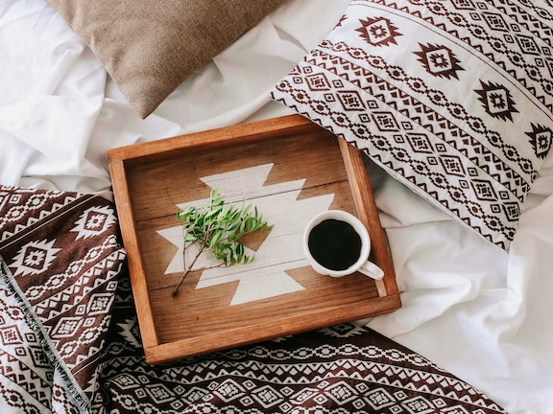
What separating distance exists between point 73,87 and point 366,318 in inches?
25.0

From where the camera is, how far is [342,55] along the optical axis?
0.96m

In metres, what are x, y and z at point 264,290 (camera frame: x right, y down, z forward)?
(-0.02, 0.13, 0.96)

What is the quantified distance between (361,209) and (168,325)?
35cm

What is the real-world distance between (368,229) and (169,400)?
407 mm

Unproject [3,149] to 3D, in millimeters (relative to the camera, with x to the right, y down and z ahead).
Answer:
(-459, -98, 1034)

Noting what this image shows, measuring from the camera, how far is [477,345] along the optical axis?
982mm

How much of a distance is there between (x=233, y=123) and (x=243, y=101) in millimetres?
54

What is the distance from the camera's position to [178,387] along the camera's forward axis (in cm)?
96

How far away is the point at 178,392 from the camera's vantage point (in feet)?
3.15

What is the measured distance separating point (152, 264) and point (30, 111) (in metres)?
0.34

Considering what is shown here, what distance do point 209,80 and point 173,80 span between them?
10 centimetres

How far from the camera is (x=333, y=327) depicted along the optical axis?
1.01 meters

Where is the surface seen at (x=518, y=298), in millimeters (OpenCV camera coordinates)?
(379, 143, 961)

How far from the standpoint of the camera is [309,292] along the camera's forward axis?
3.18 feet

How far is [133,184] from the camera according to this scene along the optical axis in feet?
3.31

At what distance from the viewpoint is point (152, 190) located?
101 cm

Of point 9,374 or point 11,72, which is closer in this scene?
point 9,374

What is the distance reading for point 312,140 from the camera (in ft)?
3.40
